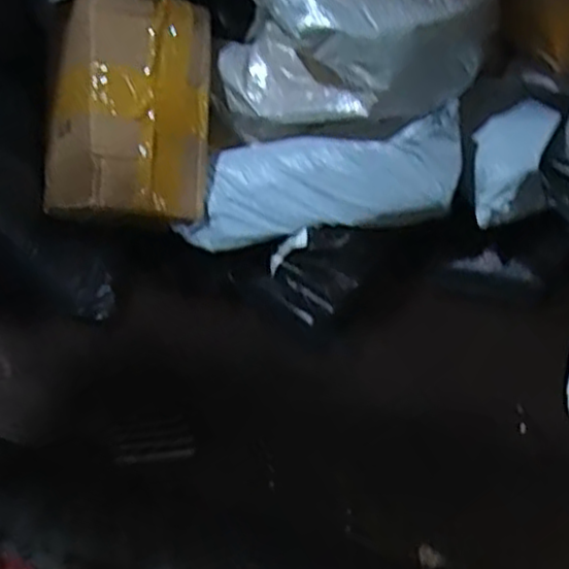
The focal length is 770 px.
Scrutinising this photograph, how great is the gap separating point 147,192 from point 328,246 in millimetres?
188

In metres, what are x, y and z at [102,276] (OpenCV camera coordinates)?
(-0.212, -0.010, 0.898)

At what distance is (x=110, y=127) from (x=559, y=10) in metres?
0.437

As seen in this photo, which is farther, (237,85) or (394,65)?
(237,85)

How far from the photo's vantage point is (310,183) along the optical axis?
0.788 m

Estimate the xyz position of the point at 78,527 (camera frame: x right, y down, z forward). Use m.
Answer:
(-0.175, 0.205, 0.668)

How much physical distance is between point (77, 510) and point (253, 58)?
1.577 ft

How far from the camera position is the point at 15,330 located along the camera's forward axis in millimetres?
853

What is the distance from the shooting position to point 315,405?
2.586ft

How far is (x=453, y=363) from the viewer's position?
2.704ft

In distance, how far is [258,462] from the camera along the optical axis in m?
0.759

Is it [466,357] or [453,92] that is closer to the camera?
[453,92]

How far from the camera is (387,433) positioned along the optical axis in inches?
30.86

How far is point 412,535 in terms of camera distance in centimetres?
71.6

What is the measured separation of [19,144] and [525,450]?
0.611m

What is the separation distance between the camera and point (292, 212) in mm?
784

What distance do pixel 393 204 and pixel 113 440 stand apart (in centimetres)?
36.2

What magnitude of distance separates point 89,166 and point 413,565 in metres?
0.474

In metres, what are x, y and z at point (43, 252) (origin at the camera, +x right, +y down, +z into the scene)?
(-0.271, -0.037, 0.866)

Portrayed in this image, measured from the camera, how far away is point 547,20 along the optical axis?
2.283 ft

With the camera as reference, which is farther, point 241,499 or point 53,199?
point 53,199
